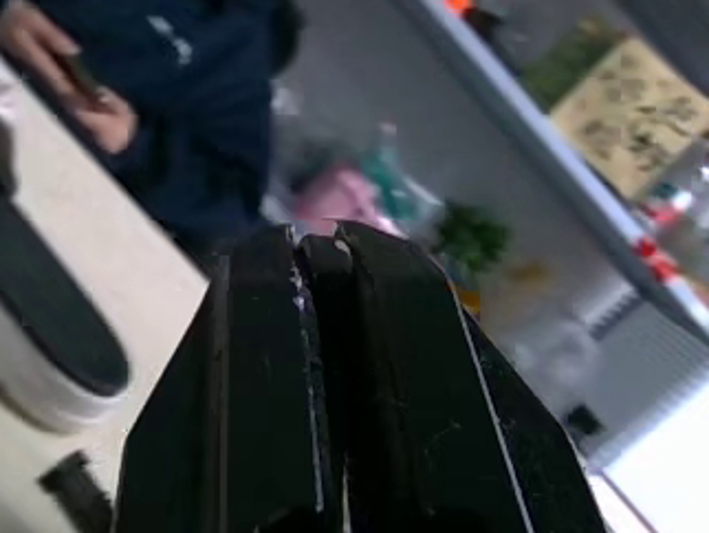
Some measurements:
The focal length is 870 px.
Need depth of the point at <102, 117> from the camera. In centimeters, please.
About 95.8 cm.
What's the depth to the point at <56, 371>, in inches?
About 13.4 in.
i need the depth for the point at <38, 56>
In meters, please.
About 0.900 m.
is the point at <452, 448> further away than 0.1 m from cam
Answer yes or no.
No.
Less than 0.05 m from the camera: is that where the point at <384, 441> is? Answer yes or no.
No.
